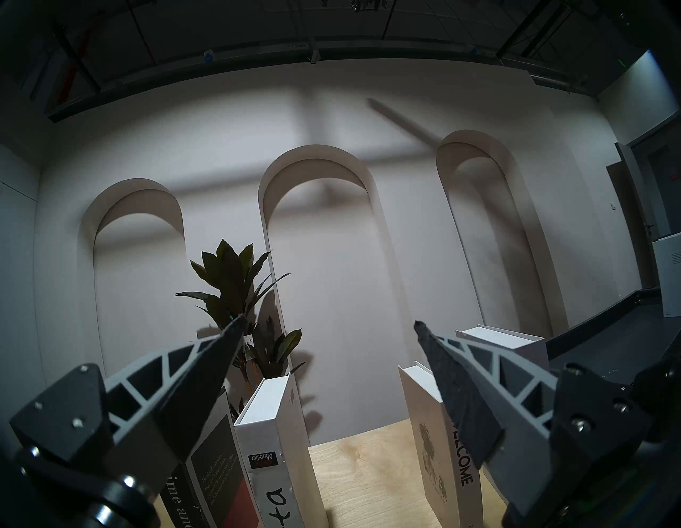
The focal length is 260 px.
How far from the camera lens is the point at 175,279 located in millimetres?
1657

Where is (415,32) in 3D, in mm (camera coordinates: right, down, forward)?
(1270, -3530, 3398)

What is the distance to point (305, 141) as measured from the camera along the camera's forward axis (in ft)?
5.756

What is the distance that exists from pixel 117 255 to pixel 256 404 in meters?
2.004

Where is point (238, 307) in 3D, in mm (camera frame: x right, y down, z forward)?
(-485, 231, 1301)

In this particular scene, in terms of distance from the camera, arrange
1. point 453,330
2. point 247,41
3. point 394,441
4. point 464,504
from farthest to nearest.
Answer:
point 247,41, point 453,330, point 394,441, point 464,504

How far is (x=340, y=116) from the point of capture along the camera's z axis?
182.7cm

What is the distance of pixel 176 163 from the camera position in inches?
64.04

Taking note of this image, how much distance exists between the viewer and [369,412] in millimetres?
1646

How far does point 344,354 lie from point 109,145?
225.9cm

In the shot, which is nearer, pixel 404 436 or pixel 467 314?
pixel 404 436

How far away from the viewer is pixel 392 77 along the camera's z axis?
195.6cm

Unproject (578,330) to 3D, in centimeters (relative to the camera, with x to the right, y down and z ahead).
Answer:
(67.2, 18.7, 59.2)

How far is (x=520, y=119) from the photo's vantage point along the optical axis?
204.3 centimetres

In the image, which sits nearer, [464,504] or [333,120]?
[464,504]

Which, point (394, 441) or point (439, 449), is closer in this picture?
point (439, 449)

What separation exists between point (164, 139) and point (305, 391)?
1980 millimetres

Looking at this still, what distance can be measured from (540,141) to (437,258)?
5.322ft

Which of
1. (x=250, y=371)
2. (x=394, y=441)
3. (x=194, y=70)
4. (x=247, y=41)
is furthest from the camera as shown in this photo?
(x=247, y=41)

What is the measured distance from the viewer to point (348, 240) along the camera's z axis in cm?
185.2

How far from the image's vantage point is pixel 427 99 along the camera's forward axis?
1950 millimetres

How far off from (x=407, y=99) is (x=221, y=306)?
2.011 m

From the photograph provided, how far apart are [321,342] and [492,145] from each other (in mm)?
2117
